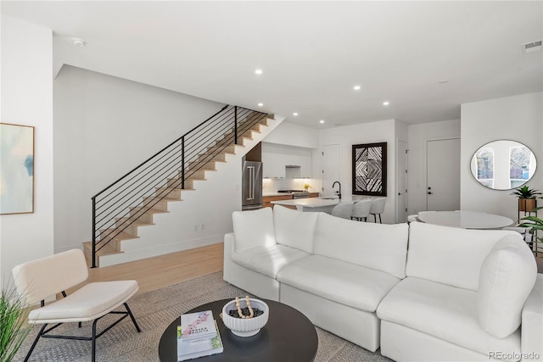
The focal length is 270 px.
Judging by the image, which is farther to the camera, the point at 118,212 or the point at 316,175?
the point at 316,175

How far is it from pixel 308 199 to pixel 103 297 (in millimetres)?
4287

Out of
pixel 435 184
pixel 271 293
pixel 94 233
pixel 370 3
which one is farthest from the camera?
pixel 435 184

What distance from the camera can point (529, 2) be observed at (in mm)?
2301

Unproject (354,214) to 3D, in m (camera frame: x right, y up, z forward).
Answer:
(1.67, -0.68, 5.41)

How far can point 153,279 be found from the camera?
3512 mm

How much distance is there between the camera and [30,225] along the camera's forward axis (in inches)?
107

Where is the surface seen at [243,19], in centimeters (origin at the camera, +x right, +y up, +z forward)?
(-26, 152, 252)

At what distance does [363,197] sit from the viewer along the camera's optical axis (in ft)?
24.1

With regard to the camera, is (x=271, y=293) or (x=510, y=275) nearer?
(x=510, y=275)

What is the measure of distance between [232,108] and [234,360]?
6251 millimetres

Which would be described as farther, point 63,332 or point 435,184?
point 435,184

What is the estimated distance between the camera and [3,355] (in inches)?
35.5

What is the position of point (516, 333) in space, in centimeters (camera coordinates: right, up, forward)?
(139, -87, 152)

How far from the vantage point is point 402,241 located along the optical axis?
2371mm

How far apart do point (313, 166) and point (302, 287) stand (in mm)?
6552

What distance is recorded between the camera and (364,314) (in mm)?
2016

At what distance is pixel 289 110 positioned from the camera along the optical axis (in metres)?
6.05

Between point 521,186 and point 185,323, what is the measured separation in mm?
6059

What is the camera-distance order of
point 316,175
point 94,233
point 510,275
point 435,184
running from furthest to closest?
point 316,175, point 435,184, point 94,233, point 510,275

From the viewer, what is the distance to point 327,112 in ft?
20.3

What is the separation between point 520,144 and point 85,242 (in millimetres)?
7865

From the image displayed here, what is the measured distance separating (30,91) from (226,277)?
287 cm
